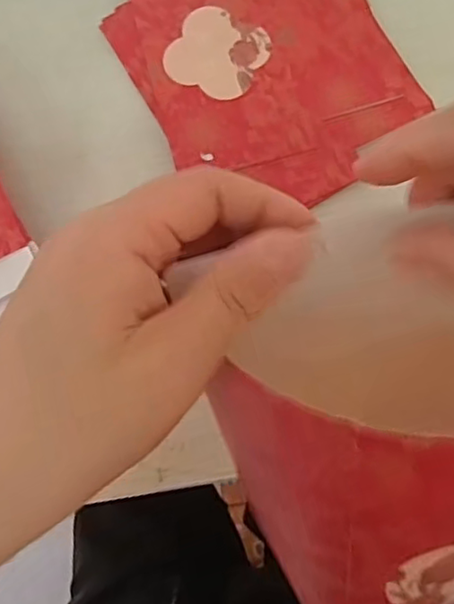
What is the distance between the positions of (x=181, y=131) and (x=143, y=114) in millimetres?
35

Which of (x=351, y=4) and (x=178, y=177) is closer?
(x=178, y=177)

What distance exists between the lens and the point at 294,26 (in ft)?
1.346

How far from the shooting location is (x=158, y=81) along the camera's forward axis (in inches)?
16.03

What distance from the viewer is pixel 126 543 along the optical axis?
0.619m

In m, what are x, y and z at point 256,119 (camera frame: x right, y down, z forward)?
(0.020, -0.122, 0.400)

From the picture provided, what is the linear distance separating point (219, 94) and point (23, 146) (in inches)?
5.33

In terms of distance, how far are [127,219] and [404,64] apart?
315 millimetres

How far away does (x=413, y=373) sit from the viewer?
0.170 m

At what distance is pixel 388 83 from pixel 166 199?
0.939 feet

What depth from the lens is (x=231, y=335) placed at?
17.3 cm

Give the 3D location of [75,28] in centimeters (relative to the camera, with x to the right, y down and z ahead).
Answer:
(-10.9, -19.8, 42.6)

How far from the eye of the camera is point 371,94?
0.396 metres

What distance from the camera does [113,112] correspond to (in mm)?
414

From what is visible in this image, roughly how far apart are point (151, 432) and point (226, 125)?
0.276 metres

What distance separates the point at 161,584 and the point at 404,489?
0.463 m

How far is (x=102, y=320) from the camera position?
16.1 centimetres

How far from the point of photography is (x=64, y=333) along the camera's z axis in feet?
0.528

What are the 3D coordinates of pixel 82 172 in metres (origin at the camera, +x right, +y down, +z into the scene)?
(-0.095, -0.087, 0.405)

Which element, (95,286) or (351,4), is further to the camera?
(351,4)
